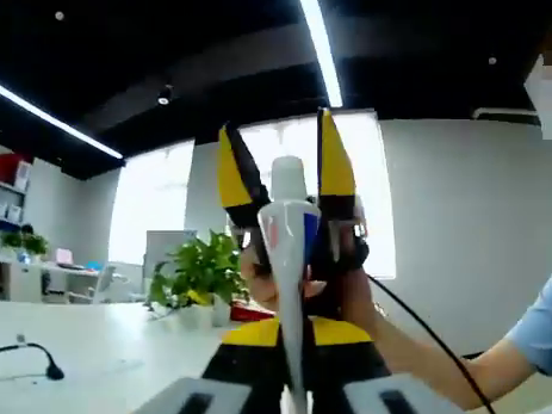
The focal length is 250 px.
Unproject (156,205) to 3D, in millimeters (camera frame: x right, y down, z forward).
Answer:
(-1680, -25, 3255)

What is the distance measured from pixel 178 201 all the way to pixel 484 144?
12.379 feet

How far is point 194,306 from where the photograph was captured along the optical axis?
780mm

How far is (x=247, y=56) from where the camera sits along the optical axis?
211.5cm

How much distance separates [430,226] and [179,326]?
221.6 cm

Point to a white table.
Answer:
[22, 397]

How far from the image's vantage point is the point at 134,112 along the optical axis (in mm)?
2838

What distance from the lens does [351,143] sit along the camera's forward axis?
257.8 cm

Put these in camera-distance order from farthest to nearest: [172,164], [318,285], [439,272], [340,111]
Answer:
[172,164] → [340,111] → [439,272] → [318,285]

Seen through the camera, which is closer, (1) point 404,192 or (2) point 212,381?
(2) point 212,381

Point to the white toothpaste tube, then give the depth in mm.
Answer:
(290,278), 91 mm

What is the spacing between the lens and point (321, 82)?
2.433 m

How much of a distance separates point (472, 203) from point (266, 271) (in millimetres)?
2583

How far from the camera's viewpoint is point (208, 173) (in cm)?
303.1

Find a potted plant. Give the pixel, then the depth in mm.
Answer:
(194, 272), 865 mm

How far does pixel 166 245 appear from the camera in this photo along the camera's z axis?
9.014ft

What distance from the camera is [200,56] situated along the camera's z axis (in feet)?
6.843

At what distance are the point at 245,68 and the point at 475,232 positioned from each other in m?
2.798

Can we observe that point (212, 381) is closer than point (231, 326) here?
Yes

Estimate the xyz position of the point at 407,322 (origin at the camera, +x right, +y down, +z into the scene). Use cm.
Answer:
(120.9, 107.1, 192.1)
